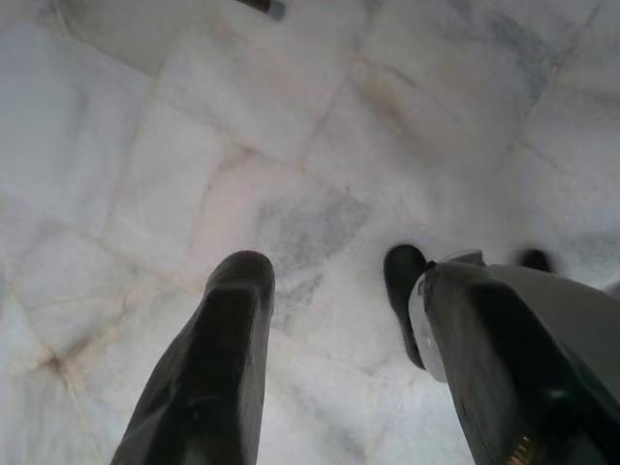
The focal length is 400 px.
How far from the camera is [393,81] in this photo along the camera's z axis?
62.9 cm

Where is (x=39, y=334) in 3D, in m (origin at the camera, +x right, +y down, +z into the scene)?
(-0.484, 0.183, 0.691)

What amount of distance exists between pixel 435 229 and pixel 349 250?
14.2 cm

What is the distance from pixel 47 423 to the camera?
69.5cm

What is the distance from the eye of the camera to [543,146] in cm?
61.6

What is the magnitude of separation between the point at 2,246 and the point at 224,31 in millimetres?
538

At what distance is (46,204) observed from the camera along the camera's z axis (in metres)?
0.680

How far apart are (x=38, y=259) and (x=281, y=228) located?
43.5 cm

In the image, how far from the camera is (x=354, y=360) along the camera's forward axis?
64.7 cm

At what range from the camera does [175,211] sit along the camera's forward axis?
66.1cm

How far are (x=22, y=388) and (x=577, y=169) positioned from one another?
1010 millimetres

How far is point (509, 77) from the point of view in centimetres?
61.6

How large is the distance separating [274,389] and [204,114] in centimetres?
47.3

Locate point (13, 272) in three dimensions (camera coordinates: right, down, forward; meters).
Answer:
(-0.530, 0.073, 0.690)

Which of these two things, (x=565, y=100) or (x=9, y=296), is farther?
(x=9, y=296)

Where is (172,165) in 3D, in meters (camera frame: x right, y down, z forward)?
(-0.235, -0.111, 0.659)

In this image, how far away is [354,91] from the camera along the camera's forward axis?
634 millimetres

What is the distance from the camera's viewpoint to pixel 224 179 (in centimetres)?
65.3

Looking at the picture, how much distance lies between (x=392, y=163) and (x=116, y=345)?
563 mm
